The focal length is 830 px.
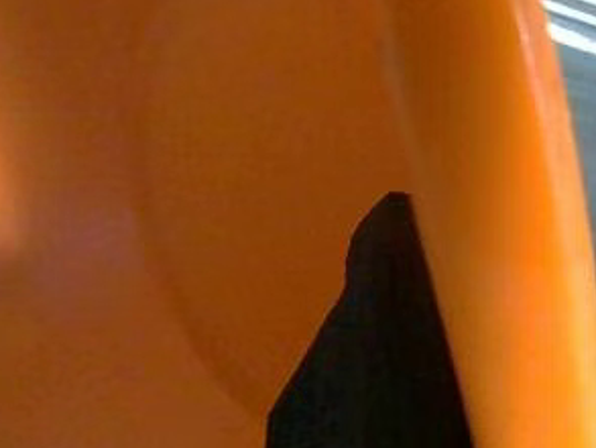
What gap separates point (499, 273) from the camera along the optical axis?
2.16 inches

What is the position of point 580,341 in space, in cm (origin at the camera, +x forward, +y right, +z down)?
(5.4, 1.9, 0.8)

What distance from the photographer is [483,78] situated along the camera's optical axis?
55 mm

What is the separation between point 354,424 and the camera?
6.2 centimetres

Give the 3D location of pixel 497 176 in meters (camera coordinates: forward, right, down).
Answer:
(0.055, 0.014, -0.003)

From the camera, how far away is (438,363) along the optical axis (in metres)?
0.07

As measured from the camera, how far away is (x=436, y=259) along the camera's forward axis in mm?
58

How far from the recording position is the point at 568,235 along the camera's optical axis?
0.05 metres

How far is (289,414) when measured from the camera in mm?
68

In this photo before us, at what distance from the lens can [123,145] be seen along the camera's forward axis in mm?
177

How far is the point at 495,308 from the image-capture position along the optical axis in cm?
5.5

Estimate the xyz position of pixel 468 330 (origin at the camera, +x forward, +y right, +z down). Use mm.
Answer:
(56, 12, 7)
